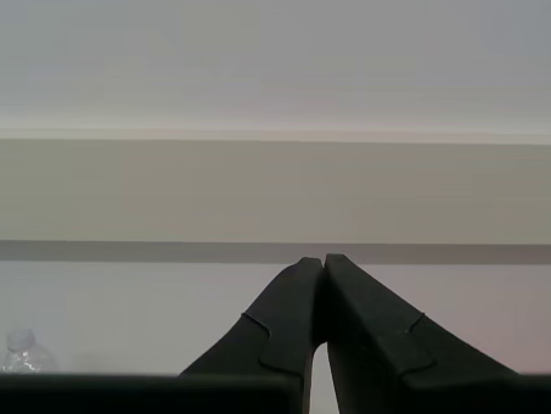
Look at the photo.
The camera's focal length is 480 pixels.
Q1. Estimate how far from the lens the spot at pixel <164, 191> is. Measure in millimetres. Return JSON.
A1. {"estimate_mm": 461}

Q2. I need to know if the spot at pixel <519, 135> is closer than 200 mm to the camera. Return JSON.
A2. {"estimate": false}

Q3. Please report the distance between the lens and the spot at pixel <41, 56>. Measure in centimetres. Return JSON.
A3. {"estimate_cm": 42.6}

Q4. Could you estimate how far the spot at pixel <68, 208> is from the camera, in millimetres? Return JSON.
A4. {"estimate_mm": 464}

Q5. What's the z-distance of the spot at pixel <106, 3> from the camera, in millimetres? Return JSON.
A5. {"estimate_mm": 412}

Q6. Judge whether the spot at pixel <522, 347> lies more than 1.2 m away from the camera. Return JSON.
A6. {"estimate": false}

